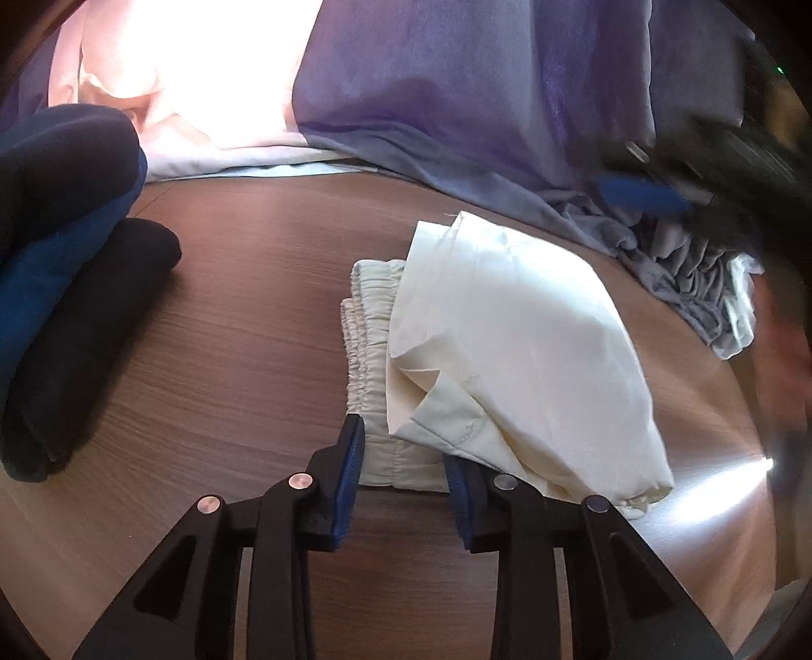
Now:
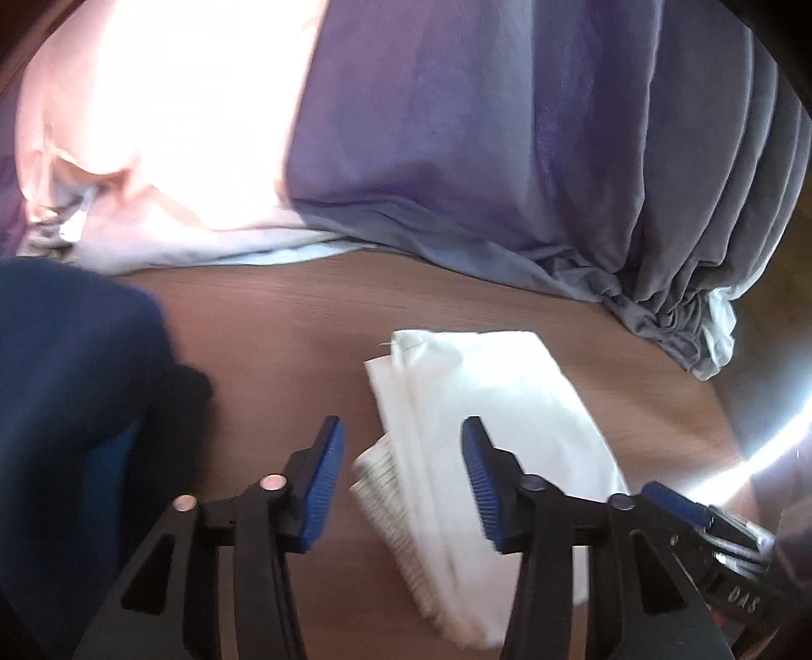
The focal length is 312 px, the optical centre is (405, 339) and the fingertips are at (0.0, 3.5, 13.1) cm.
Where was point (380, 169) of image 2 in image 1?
[379, 87]
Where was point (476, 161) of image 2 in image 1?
[471, 79]
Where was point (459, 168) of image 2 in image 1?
[455, 87]
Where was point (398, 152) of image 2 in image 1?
[395, 68]
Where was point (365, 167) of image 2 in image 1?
[364, 84]
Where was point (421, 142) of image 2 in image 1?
[417, 59]
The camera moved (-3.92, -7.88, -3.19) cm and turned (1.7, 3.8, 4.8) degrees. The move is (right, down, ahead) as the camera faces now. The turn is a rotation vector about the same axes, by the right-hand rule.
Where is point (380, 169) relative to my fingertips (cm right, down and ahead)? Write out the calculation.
In image 1: (379, 87)
Lens distortion: too large to triangulate
Depth by eye: about 28.3 cm
Right of the camera: about -2.5 cm
Down from the camera: about -17.2 cm
Offset = (right, down, depth) - fingertips = (-2.5, -17.2, 28.3) - (0.0, 3.5, 13.1) = (-2.5, -20.7, 15.2) cm
Between the fingers? no
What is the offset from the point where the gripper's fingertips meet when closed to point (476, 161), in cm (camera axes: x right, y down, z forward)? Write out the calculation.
In image 1: (471, 79)
Lens distortion: too large to triangulate
Depth by eye: about 26.7 cm
Right of the camera: about 7.0 cm
Down from the camera: about -17.6 cm
Offset = (right, down, depth) - fingertips = (7.0, -17.6, 26.7) - (0.0, 3.5, 13.1) = (7.0, -21.1, 13.6) cm
Between the fingers? no
